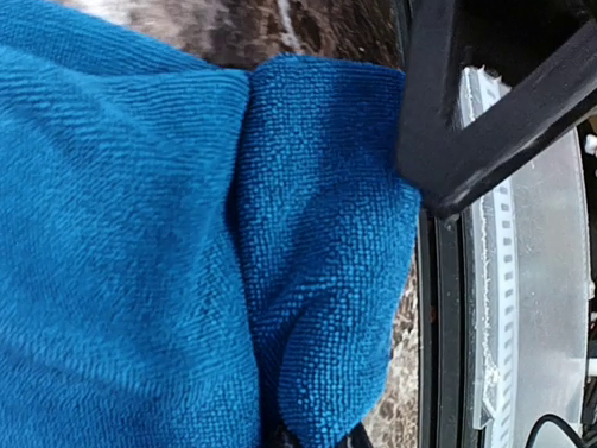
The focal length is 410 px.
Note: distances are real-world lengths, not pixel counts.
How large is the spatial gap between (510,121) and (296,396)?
6.9 centimetres

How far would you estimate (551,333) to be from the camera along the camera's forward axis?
0.315m

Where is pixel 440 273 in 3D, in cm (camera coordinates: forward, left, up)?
(17.8, -6.5, -2.3)

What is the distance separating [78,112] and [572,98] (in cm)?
10.0

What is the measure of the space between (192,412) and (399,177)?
68mm

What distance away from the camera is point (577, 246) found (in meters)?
0.436

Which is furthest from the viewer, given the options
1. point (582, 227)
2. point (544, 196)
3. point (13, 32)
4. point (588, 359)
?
point (588, 359)

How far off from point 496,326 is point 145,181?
21.0 centimetres

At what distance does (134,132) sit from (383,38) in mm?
125

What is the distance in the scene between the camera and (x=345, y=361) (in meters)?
0.079

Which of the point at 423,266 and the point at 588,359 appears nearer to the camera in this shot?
the point at 423,266

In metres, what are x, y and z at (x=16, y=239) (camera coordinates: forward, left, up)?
(0.067, 0.056, -0.003)

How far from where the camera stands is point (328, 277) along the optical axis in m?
0.085

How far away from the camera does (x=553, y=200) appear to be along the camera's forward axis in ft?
1.131

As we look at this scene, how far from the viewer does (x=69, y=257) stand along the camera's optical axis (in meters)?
0.075

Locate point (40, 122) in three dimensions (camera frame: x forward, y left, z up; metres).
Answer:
(0.069, 0.052, 0.020)

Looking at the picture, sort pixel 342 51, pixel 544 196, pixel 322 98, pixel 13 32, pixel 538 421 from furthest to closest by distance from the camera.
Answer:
pixel 544 196, pixel 538 421, pixel 342 51, pixel 322 98, pixel 13 32

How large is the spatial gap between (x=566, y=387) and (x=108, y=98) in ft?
1.694

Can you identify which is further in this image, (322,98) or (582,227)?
(582,227)

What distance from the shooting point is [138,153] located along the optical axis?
8.4 cm

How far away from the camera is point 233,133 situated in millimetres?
99

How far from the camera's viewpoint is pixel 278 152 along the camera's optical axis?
0.318ft

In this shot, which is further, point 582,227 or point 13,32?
point 582,227
